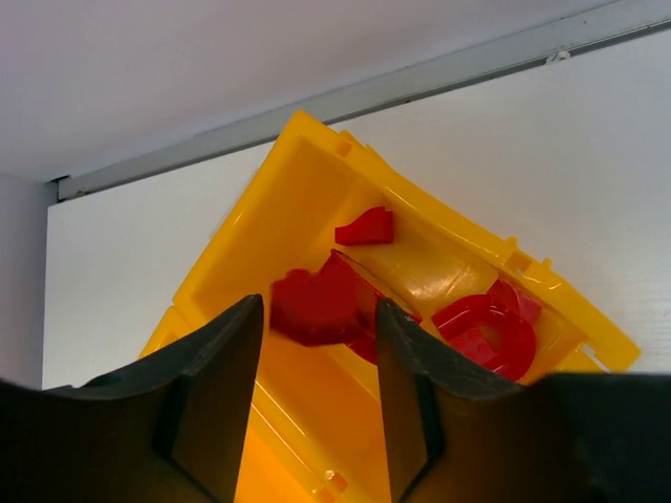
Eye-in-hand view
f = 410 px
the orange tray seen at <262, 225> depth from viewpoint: 22 cm.
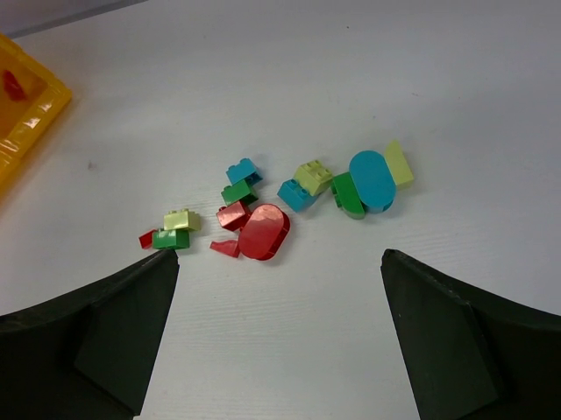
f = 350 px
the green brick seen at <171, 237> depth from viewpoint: 40 cm.
